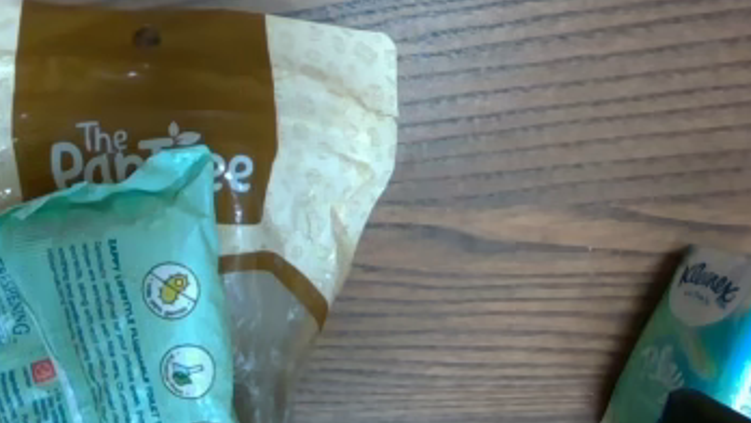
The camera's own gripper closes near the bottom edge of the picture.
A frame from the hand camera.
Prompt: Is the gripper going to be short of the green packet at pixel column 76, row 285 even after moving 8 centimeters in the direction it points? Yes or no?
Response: no

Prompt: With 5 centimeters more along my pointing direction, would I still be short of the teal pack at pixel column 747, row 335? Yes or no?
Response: yes

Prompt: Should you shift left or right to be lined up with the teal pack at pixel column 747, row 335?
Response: right

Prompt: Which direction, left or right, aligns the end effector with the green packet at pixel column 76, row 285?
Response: left

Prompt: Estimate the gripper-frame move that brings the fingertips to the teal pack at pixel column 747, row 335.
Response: right by 12.2 centimeters; down by 5.4 centimeters; forward by 8.4 centimeters

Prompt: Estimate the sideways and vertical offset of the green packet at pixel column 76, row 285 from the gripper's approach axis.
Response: left by 5.2 centimeters; down by 2.0 centimeters

